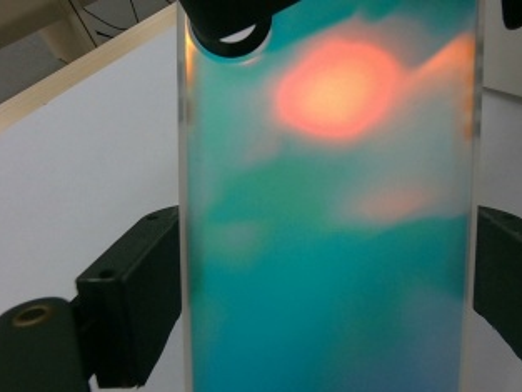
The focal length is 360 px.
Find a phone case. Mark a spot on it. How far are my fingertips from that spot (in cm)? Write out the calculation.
Where the fingertips would meet: pixel (328, 220), depth ~ 11.2 cm
Phone case: pixel (329, 217), depth ~ 7.6 cm
Forward = object depth - fingertip depth = 7.6 - 11.2 = -3.6 cm
Right of the fingertips ~ -0.3 cm
Down from the fingertips ~ -0.3 cm
Total distance = sqrt(forward**2 + right**2 + down**2) = sqrt((-3.6)**2 + (-0.3)**2 + (-0.3)**2) = 3.6 cm
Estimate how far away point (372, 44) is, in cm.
7.1
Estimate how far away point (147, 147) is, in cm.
27.4
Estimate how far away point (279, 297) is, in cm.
7.7
